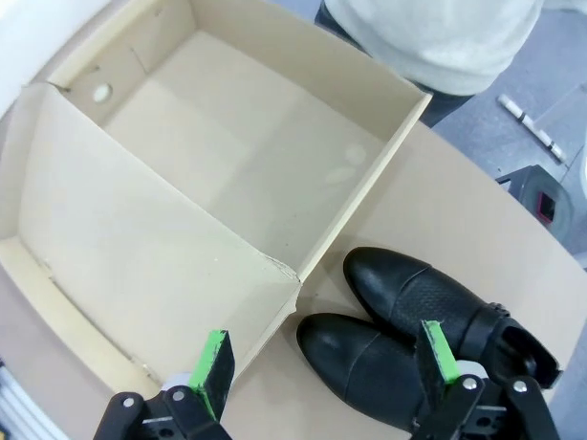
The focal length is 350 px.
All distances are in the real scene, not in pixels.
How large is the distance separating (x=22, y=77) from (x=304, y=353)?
22.41 inches

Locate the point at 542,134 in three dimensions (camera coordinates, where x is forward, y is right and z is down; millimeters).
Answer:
(1435, 1297, -453)

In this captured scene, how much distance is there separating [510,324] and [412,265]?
11.9cm

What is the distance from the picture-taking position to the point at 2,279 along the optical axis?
34.3 centimetres

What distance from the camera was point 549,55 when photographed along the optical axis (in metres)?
1.62

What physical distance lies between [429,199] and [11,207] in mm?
516

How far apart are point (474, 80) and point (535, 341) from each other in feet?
1.33

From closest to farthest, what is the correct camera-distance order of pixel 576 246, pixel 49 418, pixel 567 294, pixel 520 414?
pixel 520 414 < pixel 49 418 < pixel 567 294 < pixel 576 246

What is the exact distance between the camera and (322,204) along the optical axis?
1.272 feet

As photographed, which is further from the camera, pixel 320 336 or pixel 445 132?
pixel 445 132

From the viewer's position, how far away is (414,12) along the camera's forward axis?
38.5 centimetres

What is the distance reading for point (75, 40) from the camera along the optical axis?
0.43 m

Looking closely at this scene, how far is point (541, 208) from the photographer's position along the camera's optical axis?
0.93 meters

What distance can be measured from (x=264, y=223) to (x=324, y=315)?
4.69 inches

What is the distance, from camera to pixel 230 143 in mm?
398

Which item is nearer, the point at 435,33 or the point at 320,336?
the point at 320,336

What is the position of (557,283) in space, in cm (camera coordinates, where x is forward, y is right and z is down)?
(38.2, 37.4, 8.8)

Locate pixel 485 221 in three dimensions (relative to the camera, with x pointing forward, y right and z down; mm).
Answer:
(396, 245, 1)

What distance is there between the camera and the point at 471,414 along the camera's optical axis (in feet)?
0.25

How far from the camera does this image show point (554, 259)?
390 mm

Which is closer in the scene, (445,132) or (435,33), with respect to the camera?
(435,33)

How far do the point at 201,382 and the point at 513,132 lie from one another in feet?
6.01

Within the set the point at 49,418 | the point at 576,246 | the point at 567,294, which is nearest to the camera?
the point at 49,418
